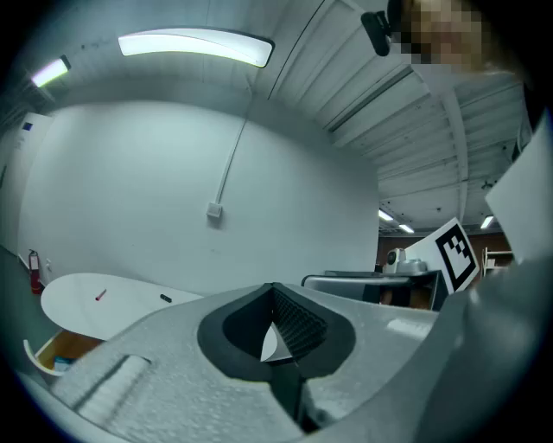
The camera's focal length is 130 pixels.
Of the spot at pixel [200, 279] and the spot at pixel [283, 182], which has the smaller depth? The spot at pixel [200, 279].
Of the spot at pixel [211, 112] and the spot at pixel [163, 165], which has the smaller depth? The spot at pixel [163, 165].
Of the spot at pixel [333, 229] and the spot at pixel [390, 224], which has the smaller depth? The spot at pixel [333, 229].
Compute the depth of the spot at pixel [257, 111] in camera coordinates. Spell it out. Forty inches.
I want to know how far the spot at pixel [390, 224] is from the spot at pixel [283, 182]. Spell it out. Two hundred ten inches.
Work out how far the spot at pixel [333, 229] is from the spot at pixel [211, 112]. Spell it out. Sixty-one inches.
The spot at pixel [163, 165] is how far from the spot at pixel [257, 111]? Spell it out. Thirty-seven inches.
